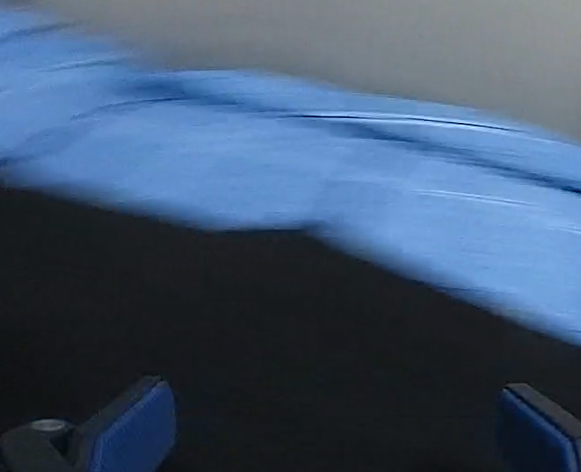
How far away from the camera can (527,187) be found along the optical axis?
41.3cm

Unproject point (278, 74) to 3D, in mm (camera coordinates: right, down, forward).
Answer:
(-10, -126, 517)

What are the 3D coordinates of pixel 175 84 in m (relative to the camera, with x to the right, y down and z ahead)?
(-0.094, -0.123, 0.532)

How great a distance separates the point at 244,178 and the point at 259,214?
0.158ft

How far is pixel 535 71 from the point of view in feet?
1.504

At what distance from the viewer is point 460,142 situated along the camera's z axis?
17.46 inches

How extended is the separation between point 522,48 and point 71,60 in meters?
0.384

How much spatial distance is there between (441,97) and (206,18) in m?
0.205

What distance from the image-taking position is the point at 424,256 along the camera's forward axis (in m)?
0.312

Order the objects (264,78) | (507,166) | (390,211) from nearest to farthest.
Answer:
1. (390,211)
2. (507,166)
3. (264,78)

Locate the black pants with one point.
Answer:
(73, 302)

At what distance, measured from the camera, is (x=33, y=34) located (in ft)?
1.989

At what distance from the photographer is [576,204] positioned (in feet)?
1.313

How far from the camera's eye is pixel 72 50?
58.4cm

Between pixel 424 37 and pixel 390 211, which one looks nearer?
pixel 390 211

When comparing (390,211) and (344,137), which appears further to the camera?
(344,137)

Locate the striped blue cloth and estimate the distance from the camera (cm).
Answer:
[525,212], 37.7 cm

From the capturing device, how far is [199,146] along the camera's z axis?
0.426 m

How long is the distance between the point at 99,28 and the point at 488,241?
1.362 feet
